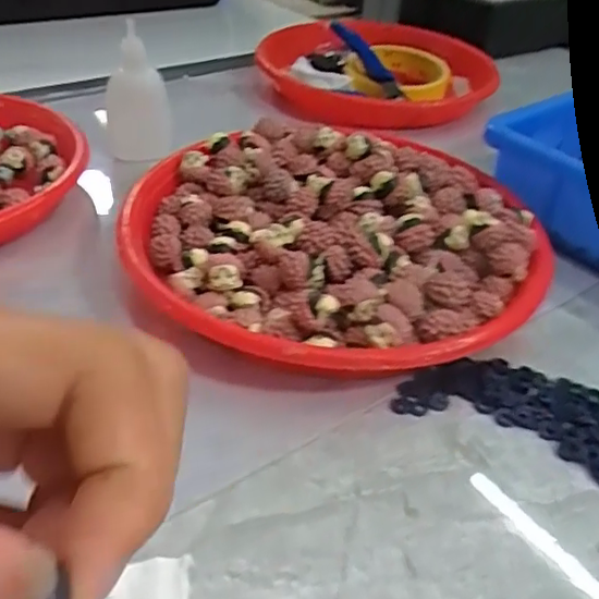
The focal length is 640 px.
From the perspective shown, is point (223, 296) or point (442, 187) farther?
point (442, 187)

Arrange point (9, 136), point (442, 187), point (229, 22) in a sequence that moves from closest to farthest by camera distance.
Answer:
point (442, 187) → point (9, 136) → point (229, 22)

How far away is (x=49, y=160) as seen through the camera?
1.343 ft

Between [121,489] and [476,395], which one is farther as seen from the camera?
[476,395]

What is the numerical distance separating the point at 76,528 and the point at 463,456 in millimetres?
204

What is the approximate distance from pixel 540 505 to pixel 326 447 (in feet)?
0.293

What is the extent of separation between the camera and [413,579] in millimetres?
227

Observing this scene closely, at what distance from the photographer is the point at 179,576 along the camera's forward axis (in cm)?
22.1

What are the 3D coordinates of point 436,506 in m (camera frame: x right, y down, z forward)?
(0.054, 0.082, 0.252)

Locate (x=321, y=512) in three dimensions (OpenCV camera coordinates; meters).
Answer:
(0.009, 0.082, 0.247)

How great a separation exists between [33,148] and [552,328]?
0.346 m

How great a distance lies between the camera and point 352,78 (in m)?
0.559

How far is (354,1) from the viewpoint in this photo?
0.877 m

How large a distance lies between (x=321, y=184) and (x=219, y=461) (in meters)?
0.176

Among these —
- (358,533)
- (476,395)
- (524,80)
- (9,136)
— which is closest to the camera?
(358,533)

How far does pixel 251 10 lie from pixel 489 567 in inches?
33.11

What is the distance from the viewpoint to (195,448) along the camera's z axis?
0.268 metres

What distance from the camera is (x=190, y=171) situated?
0.401 meters

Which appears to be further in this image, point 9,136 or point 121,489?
point 9,136

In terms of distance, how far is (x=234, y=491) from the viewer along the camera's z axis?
0.823ft

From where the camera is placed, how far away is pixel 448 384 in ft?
0.980

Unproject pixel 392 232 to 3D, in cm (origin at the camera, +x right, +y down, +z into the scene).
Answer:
(5.1, -3.7, 34.9)

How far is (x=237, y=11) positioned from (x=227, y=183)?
59.2 cm
